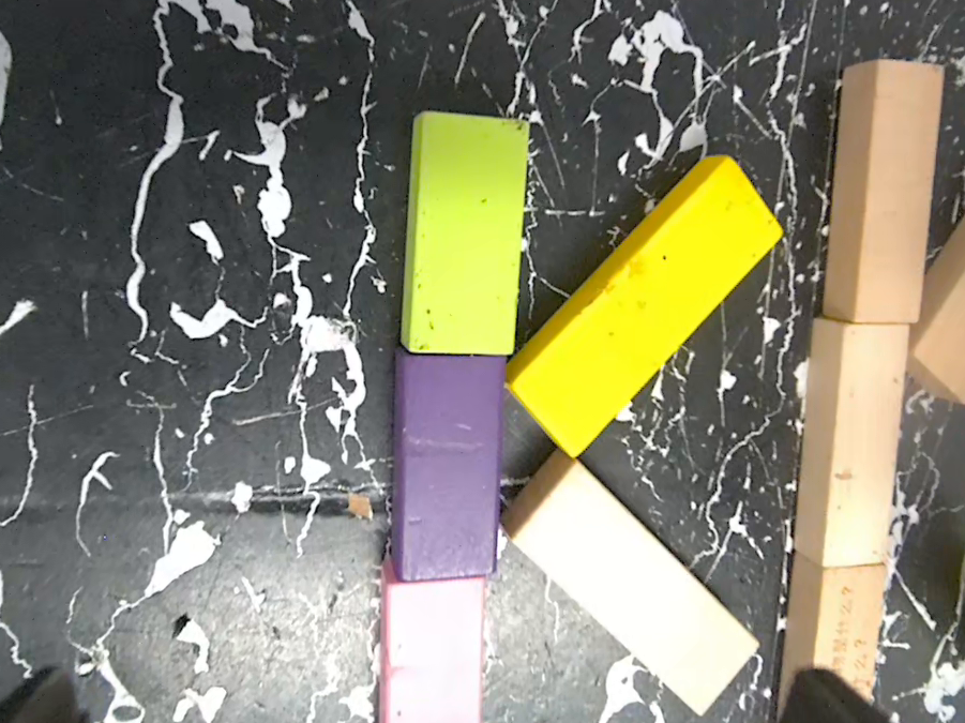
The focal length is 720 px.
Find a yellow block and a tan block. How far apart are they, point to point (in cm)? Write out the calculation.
Yellow block: at (703, 240), depth ≈ 21.0 cm
Tan block: at (888, 123), depth ≈ 22.0 cm
Difference across the image ≈ 7.0 cm
Depth difference = 22.0 − 21.0 = 1.0 cm
Total distance = √(difference across the image² + depth difference²) = √(7.0² + 1.0²) = 7.1 cm
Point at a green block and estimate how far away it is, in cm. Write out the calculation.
Position in the image: (467, 186)
Opposite edges: (408, 231), (521, 239)
Size in the image = √((521 − 408)² + (239 − 231)²) = 113 px
Real size ≈ 3.1 cm
Depth = focal length × real size / size in the image = 720 × 3.1 / 113 = 19.8 cm
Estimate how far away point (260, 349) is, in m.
0.201
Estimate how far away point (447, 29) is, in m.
0.202
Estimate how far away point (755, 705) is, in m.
0.251
